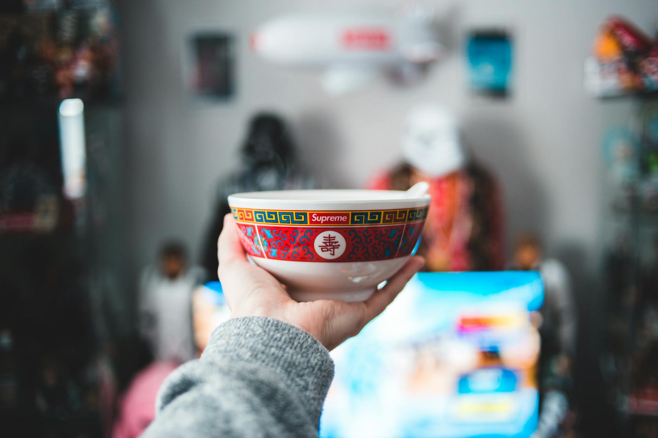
What is the depth value of the white porcelain bowl at (329, 237)?
A. 21.4 centimetres B. 94.6 centimetres C. 45.0 centimetres

C

